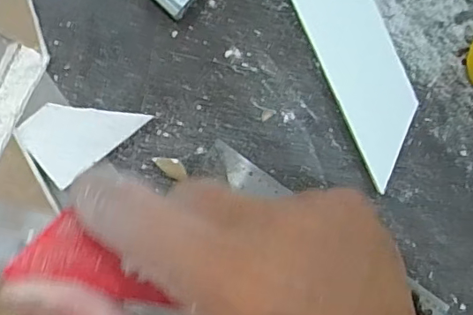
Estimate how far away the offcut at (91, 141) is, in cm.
47.5
